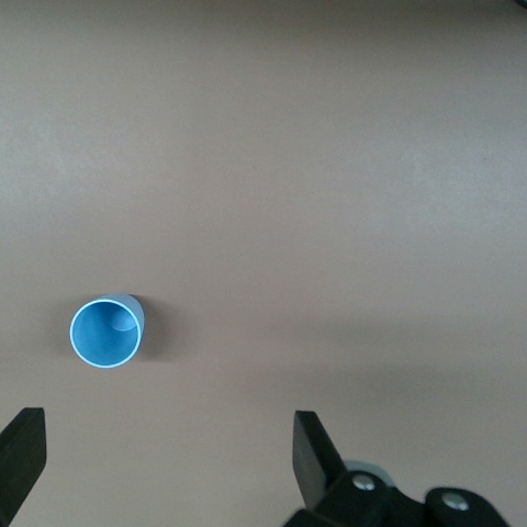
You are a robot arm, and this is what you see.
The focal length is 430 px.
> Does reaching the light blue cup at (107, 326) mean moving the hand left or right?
To grasp the light blue cup at (107, 326), the jaws have to slide left.
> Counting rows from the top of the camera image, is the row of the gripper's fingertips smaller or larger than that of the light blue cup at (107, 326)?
The row number is larger for the gripper's fingertips.
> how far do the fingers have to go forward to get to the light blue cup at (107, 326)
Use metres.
Looking down the gripper's axis, the fingertips are behind the light blue cup at (107, 326) by 0.389 m.
